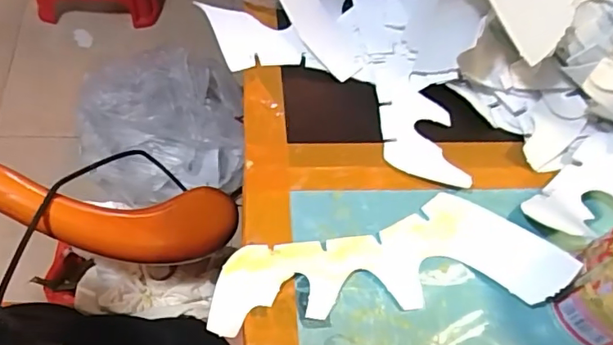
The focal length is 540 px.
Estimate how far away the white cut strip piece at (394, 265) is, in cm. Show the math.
Edge pixels: (211, 303), (582, 265)
Actual span ≈ 23.8 cm
Span in the image = sqrt((582 - 211)^2 + (303 - 265)^2) = 373 px
Depth = focal length * actual span / span in the image = 540 * 23.8 / 373 = 34.5 cm
